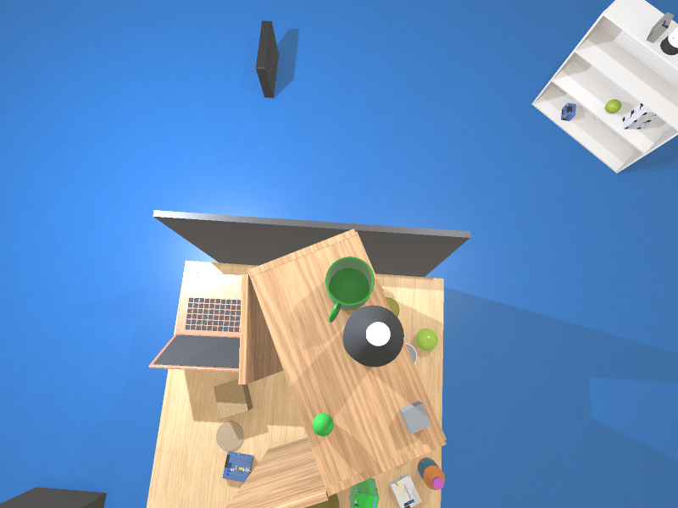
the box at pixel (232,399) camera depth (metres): 1.3
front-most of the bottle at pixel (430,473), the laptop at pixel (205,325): bottle
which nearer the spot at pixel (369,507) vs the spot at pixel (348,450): spot at pixel (348,450)
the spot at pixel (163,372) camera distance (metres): 2.0
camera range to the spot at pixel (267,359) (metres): 1.0
